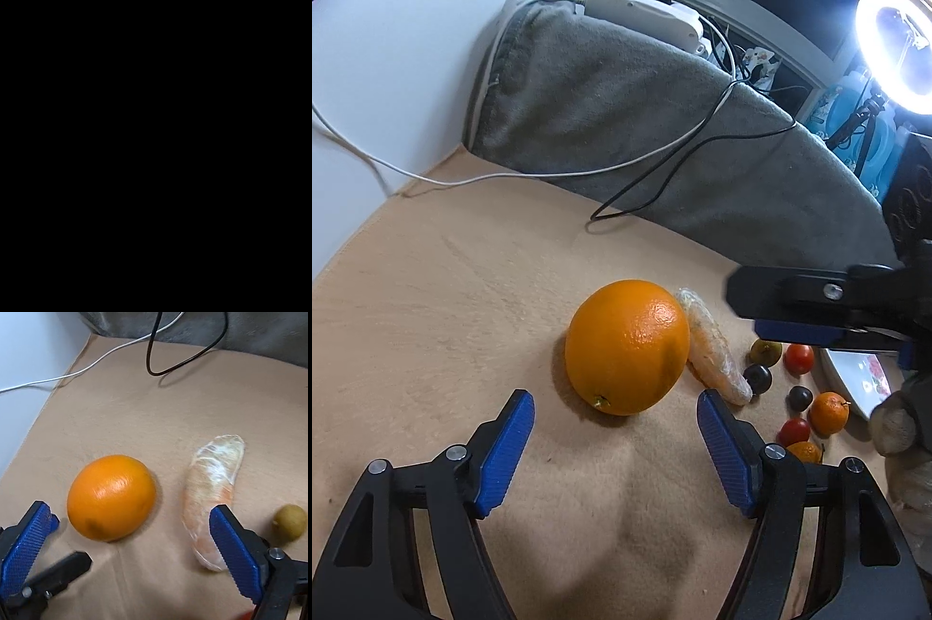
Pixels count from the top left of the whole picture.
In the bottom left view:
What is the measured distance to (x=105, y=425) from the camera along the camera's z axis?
247 millimetres

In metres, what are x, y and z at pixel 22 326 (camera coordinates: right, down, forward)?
(-0.175, -0.186, 0.224)

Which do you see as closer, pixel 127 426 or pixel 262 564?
pixel 262 564

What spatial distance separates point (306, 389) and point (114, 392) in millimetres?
218

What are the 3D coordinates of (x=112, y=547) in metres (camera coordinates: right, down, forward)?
(-0.035, 0.072, 0.189)

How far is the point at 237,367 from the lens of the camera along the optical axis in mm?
209

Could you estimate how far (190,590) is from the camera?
15.3cm

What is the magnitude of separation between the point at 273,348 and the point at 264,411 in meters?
0.072

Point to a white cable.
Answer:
(38, 382)

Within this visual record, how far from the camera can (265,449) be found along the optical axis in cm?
17.1

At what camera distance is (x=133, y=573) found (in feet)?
0.570

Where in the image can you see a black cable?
(152, 337)

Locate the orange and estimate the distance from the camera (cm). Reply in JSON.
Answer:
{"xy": [111, 498], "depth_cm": 15.2}

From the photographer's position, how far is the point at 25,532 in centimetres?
7.8

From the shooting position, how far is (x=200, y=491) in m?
0.159

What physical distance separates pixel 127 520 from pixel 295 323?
21.6cm

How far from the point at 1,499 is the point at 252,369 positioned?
1.193ft

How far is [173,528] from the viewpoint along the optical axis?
0.585 feet

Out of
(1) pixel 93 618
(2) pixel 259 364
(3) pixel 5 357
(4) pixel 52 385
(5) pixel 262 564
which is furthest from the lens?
(4) pixel 52 385

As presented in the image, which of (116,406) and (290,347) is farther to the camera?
(116,406)
